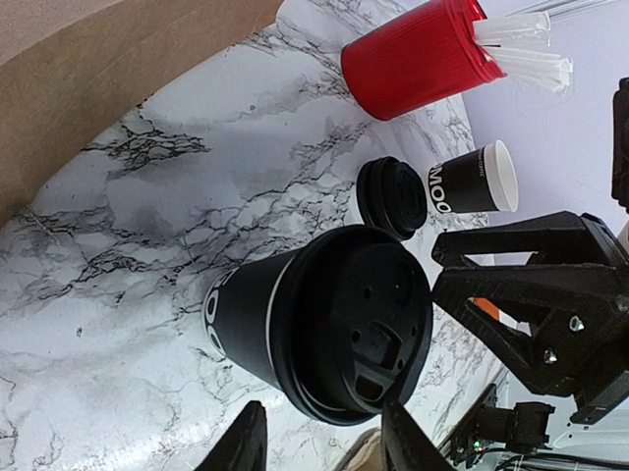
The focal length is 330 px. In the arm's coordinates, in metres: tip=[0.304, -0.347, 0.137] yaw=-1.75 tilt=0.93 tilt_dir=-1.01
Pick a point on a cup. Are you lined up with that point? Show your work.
Cup: pixel (326, 319)
Going straight down, the gripper lands at: (278, 398)
Error right in the image ≈ 0.010 m
Error up in the image ≈ 0.029 m
Image right, in the arm's axes = (cos(yaw), sin(yaw)) = (cos(-1.75), sin(-1.75)) = (-0.178, -0.984)
Image up, in the arm's axes = (-sin(yaw), cos(yaw)) = (0.984, -0.178)
Move = error right × image right + error up × image up = 0.010 × (-0.178, -0.984) + 0.029 × (0.984, -0.178) = (0.027, -0.015) m
Target = tip + move = (0.304, -0.347) + (0.027, -0.015) = (0.331, -0.362) m
Length of the move = √(0.027² + (-0.015)²) = 0.031 m
Lined up (within 0.02 m)? 0.031 ≥ 0.02, so no
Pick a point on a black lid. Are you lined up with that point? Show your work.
Black lid: pixel (389, 188)
Going straight down, the gripper lands at: (278, 398)
Error right in the image ≈ 0.184 m
Error up in the image ≈ 0.131 m
Image right, in the arm's axes = (cos(yaw), sin(yaw)) = (cos(-1.75), sin(-1.75)) = (-0.178, -0.984)
Image up, in the arm's axes = (-sin(yaw), cos(yaw)) = (0.984, -0.178)
Move = error right × image right + error up × image up = 0.184 × (-0.178, -0.984) + 0.131 × (0.984, -0.178) = (0.096, -0.204) m
Target = tip + move = (0.304, -0.347) + (0.096, -0.204) = (0.400, -0.551) m
Length of the move = √(0.096² + (-0.204)²) = 0.225 m
Lined up (within 0.02 m)? 0.225 ≥ 0.02, so no
